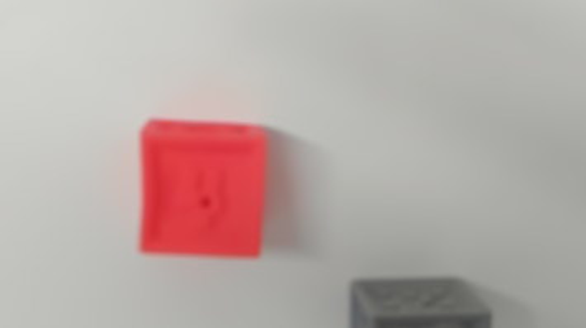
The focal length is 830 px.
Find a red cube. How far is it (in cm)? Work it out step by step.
Location: (203, 168)
Edges: (199, 255), (205, 125)
Size in the image = √((205 − 199)² + (255 − 125)²) = 130 px
Physical size ≈ 5.8 cm
Distance = focal length × physical size / size in the image = 830 × 5.8 / 130 = 37.0 cm
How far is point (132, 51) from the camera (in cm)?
39.1
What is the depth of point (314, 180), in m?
0.407
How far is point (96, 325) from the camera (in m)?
0.429
